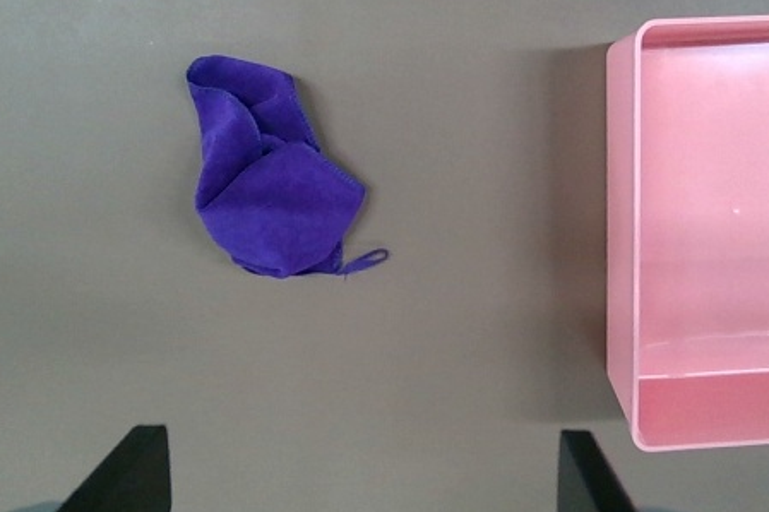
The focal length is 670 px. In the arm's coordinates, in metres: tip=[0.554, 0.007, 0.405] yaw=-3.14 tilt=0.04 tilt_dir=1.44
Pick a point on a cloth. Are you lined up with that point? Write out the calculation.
Cloth: at (271, 194)
Spot straight below the gripper: (400, 199)
Offset right in the image ≈ -0.100 m
Offset up in the image ≈ 0.012 m
Image right, in the arm's axes = (cos(yaw), sin(yaw)) = (cos(-3.14), sin(-3.14)) = (-1.000, -0.002)
Image up, in the arm's axes = (-sin(yaw), cos(yaw)) = (0.002, -1.000)
Move = offset right × image right + offset up × image up = -0.100 × (-1.000, -0.002) + 0.012 × (0.002, -1.000) = (0.100, -0.012) m
Goal = tip + move = (0.554, 0.007) + (0.100, -0.012) = (0.654, -0.005) m
Length of the move = √(0.100² + (-0.012)²) = 0.101 m
Lined up (within 0.02 m)? 0.101 ≥ 0.02, so no
